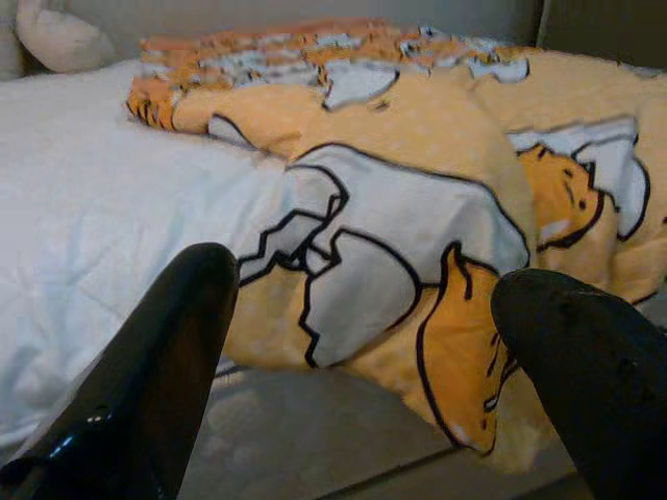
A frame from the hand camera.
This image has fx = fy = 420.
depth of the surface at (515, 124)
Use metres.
The range from the camera to the surface at (515, 124) is 0.475 metres.

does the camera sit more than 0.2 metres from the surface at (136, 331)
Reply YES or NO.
NO

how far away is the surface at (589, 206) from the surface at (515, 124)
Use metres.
Taking depth into account, the surface at (515, 124) and the surface at (589, 206) are 0.132 metres apart.

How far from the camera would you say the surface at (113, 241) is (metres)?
The distance between the camera and the surface at (113, 241) comes out to 0.372 metres.

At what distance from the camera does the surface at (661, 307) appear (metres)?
By my estimate, the surface at (661, 307) is 0.449 metres from the camera.

